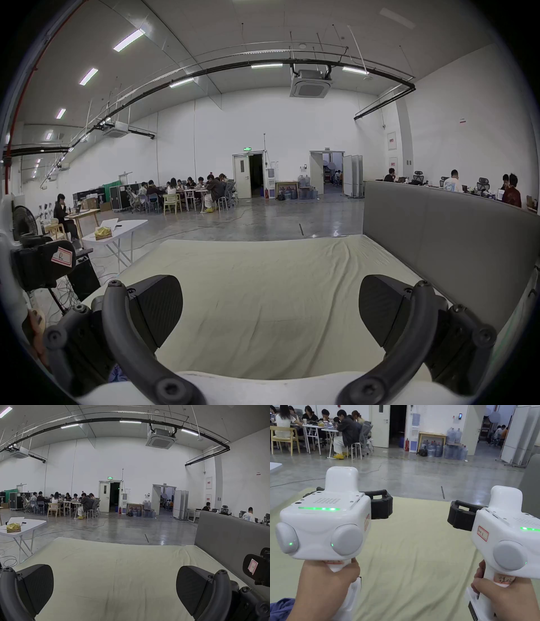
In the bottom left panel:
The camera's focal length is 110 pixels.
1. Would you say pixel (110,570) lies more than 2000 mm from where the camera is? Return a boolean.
False
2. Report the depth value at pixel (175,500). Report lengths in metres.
About 7.184 m.
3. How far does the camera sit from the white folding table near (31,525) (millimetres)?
About 834 mm.
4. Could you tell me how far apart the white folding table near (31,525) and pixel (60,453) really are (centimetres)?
About 808.6 cm.
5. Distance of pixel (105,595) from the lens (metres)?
About 0.543 m.
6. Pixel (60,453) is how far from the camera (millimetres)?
About 6074 mm.
